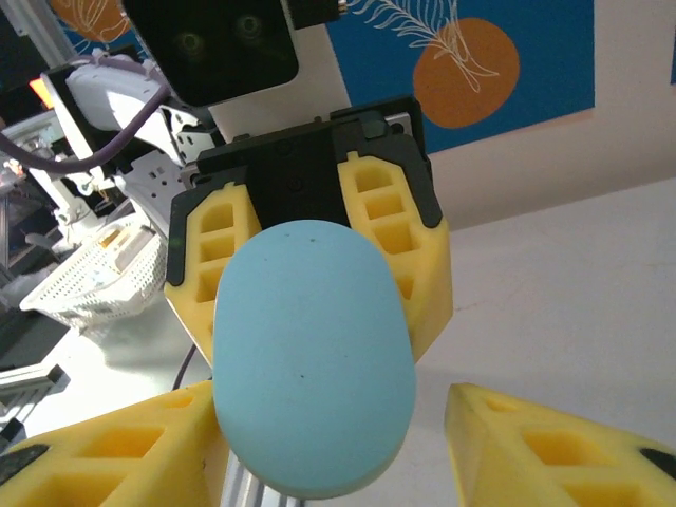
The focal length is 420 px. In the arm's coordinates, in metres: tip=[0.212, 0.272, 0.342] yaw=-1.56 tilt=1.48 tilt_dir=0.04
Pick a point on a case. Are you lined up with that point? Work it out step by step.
Case: at (312, 359)
Going straight down, the gripper lands at: (341, 401)
Offset right in the picture ≈ 0.001 m
Offset up in the picture ≈ -0.007 m, after correcting for the viewing angle (in raw pixels, the point is above the landing spot)
Picture right, in the arm's axes = (cos(yaw), sin(yaw)) = (cos(-1.56), sin(-1.56)) = (0.011, -1.000)
Picture up, in the arm's axes = (-sin(yaw), cos(yaw)) = (1.000, 0.011)
Move = offset right · picture right + offset up · picture up = 0.001 · (0.011, -1.000) + (-0.007) · (1.000, 0.011) = (-0.007, -0.001) m
New position = tip + move = (0.212, 0.272) + (-0.007, -0.001) = (0.205, 0.271) m
Length of the move = √((-0.007)² + (-0.001)²) = 0.007 m
Lined up (within 0.02 m)? 0.007 < 0.02, so yes
